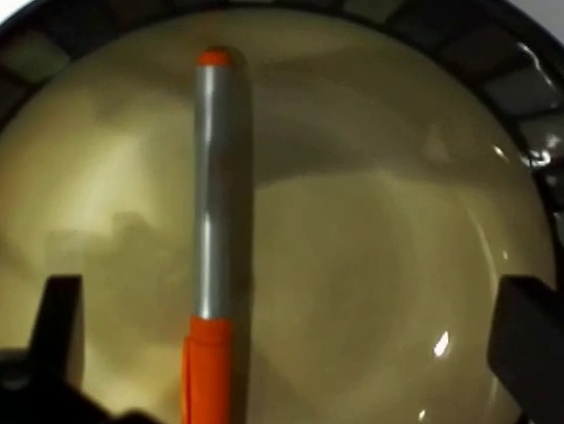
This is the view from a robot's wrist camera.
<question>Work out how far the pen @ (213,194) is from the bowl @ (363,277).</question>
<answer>About 5.6 cm apart.</answer>
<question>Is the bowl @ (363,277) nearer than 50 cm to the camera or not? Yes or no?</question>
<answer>yes</answer>
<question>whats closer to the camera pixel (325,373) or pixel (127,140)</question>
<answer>Pixel (127,140) is closer.</answer>
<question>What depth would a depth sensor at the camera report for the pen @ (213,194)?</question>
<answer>I'd estimate 22.2 cm.</answer>
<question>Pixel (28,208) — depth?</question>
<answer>The depth is 20.8 cm.</answer>
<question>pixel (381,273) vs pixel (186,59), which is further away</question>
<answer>Farther: pixel (381,273)</answer>
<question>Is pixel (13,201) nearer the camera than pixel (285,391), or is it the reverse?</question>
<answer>Pixel (13,201) sits closer.</answer>
